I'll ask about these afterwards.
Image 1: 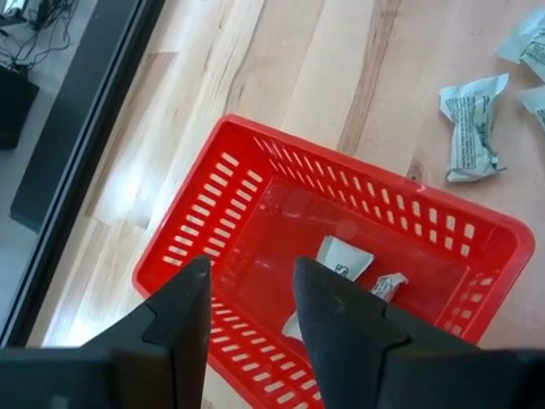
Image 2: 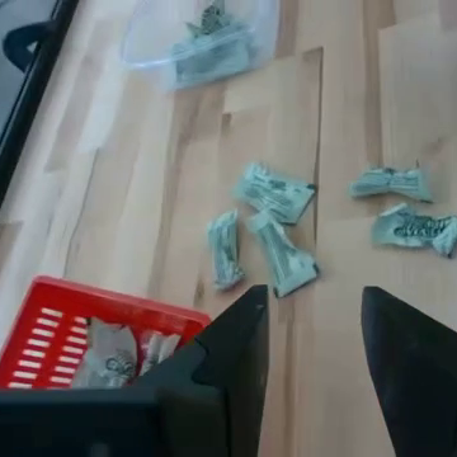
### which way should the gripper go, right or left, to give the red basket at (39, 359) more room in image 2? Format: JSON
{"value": "right"}

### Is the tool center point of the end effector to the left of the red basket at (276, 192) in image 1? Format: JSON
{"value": true}

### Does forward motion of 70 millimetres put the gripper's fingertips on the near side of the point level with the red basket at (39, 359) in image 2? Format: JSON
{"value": true}

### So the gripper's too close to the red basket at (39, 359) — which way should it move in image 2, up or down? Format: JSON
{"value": "up"}

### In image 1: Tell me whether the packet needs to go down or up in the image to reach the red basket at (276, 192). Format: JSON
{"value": "down"}

